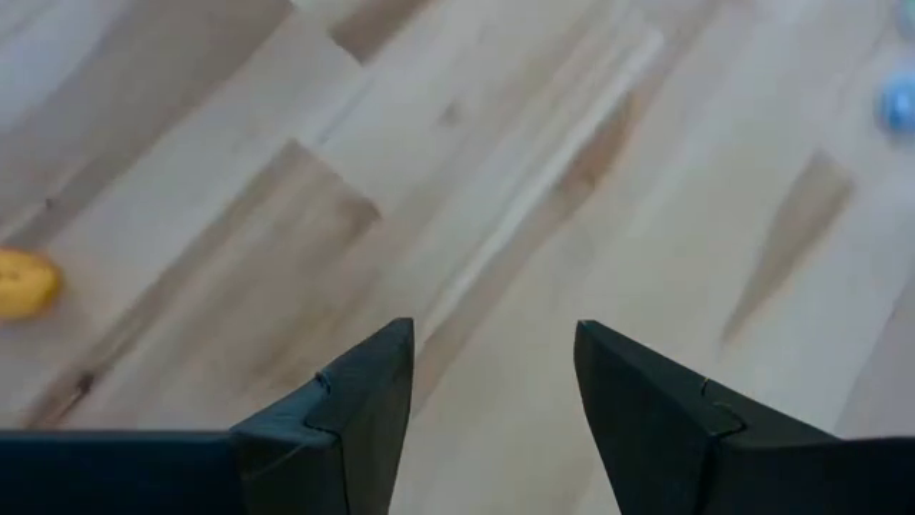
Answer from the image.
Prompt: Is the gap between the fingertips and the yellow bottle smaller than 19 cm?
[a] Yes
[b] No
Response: a

